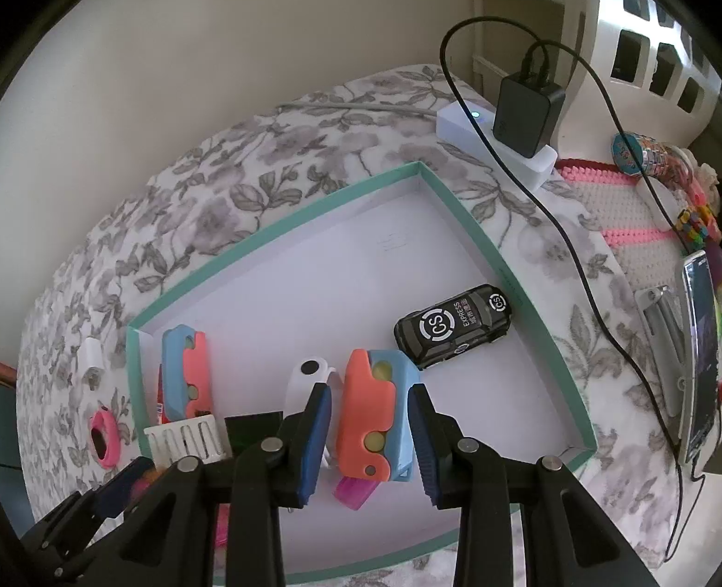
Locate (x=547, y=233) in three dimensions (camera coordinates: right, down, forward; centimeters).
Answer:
(14.7, -5.1, 18.8)

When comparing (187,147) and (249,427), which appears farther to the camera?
(187,147)

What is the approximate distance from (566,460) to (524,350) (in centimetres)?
7.8

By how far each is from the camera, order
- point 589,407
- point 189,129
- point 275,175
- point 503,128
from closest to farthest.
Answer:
1. point 589,407
2. point 503,128
3. point 275,175
4. point 189,129

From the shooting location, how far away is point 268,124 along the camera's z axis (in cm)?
31.7

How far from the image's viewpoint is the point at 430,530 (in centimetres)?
12.4

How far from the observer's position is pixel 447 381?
0.525 ft

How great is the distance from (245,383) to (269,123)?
32.3 cm

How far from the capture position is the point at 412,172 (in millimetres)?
202

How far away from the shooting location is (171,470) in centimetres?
5.7

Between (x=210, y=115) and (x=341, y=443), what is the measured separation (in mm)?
483

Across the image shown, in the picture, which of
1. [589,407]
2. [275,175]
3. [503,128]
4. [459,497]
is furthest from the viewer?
[275,175]

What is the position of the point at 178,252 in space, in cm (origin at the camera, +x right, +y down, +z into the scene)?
(-18.8, -4.5, 24.9)

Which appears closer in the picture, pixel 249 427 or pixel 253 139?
pixel 249 427

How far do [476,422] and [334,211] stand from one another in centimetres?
17.5

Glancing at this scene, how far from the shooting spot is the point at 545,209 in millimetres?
175

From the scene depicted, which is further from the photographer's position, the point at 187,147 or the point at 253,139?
the point at 187,147

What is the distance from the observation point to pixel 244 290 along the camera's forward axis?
21.2cm

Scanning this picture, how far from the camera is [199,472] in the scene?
60mm

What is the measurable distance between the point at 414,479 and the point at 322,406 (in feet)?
0.292

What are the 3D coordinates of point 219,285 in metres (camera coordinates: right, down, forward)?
(-0.118, -0.008, 0.217)

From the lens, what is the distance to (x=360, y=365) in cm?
14.7

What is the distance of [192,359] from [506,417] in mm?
213
